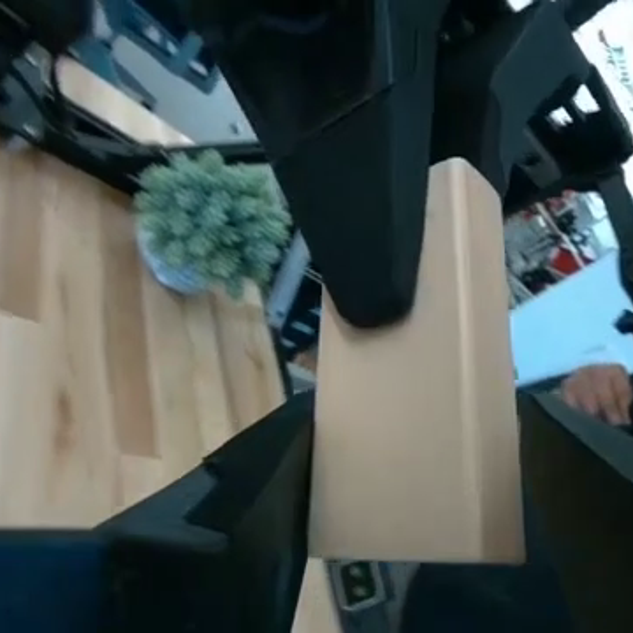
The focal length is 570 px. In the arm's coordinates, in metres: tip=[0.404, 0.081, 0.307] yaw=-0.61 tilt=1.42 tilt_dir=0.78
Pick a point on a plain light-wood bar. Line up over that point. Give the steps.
Plain light-wood bar: pixel (414, 405)
Going straight down, the gripper lands: left of the image
Error right in the image ≈ -0.016 m, ignoring height (the point only appears right of the landing spot because of the viewpoint)
Error up in the image ≈ -0.015 m
Image right, in the arm's axes = (cos(yaw), sin(yaw)) = (cos(-0.61), sin(-0.61)) = (0.820, -0.573)
Image up, in the arm's axes = (-sin(yaw), cos(yaw)) = (0.573, 0.820)
Move = error right × image right + error up × image up = -0.016 × (0.820, -0.573) + (-0.015) × (0.573, 0.820) = (-0.022, -0.003) m
Target = tip + move = (0.404, 0.081) + (-0.022, -0.003) = (0.382, 0.078) m
Length of the move = √((-0.022)² + (-0.003)²) = 0.022 m
Lined up to begin with (within 0.02 m)? 0.022 ≥ 0.02, so no
